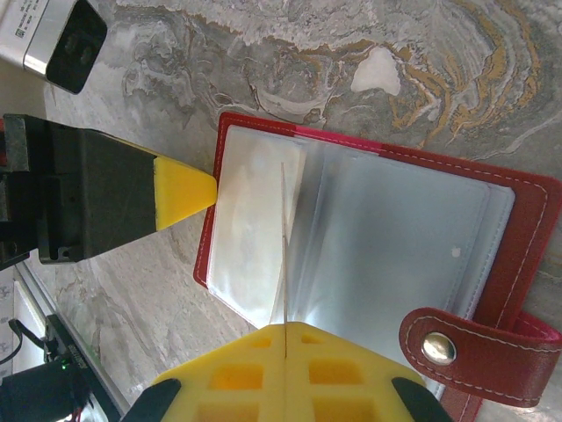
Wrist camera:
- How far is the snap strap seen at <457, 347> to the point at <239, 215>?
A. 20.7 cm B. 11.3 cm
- B
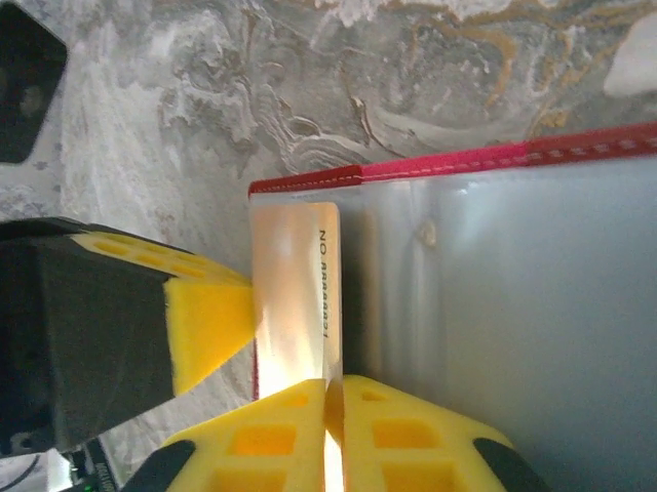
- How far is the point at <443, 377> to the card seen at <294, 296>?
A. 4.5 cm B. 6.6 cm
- A
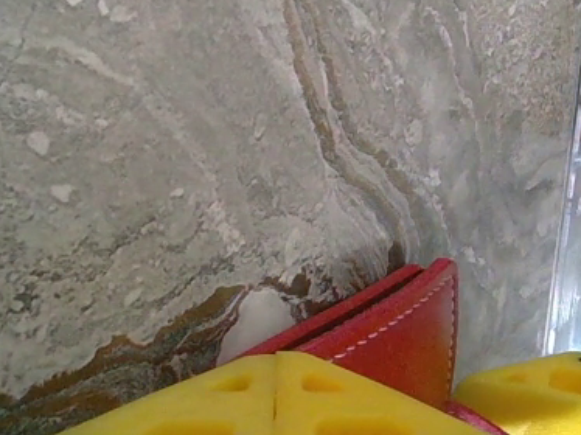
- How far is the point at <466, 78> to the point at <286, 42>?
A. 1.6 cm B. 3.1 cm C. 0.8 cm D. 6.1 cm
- D
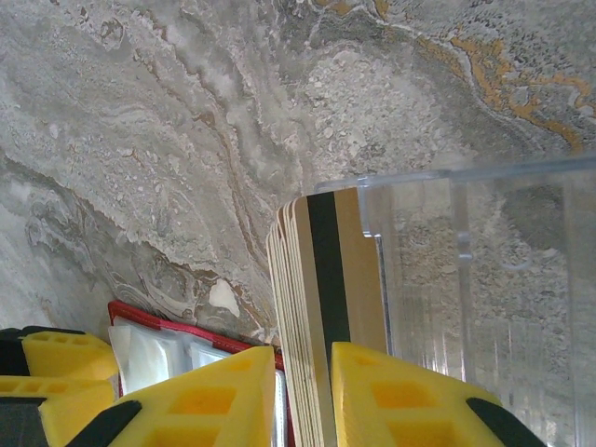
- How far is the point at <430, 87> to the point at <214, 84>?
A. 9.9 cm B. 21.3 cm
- A
